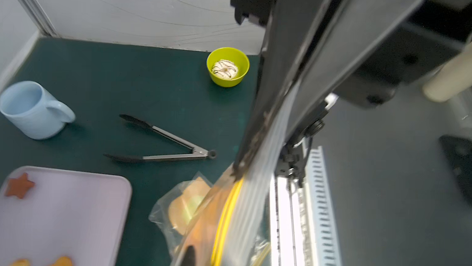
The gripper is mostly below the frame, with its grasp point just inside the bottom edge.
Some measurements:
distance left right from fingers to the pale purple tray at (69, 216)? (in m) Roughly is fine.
0.28 m to the left
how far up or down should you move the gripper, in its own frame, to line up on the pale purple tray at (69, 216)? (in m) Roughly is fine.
0.23 m down
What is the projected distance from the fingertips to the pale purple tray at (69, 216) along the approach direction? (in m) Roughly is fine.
About 0.25 m
